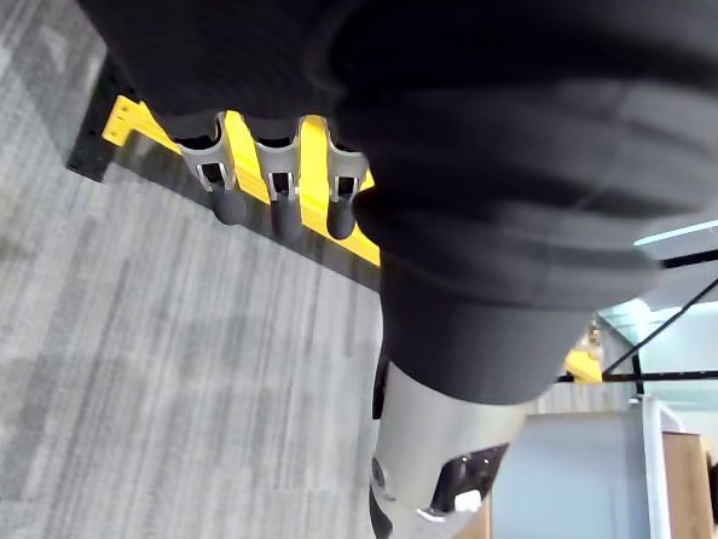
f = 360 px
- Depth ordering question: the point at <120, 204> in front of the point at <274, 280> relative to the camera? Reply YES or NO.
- YES
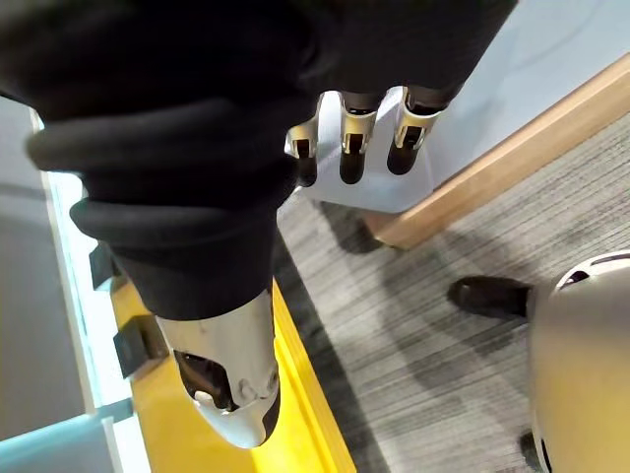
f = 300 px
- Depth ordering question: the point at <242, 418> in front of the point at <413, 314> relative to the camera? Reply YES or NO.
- YES
